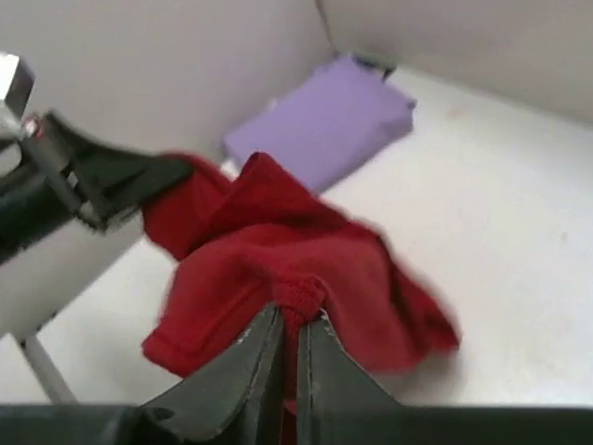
the point at column 505, row 359/the point at column 131, row 294 farther from lens: point at column 131, row 294
larger camera distance the point at column 18, row 206 or the point at column 131, row 288: point at column 131, row 288
lens-to-point at column 83, row 45 distance (cm): 72.9
the point at column 93, row 51 distance to camera (cm): 74.1
measured depth of the point at column 361, row 137 (cm): 78.2
dist the point at column 18, row 206 to the point at column 83, row 45 (cm): 38.0
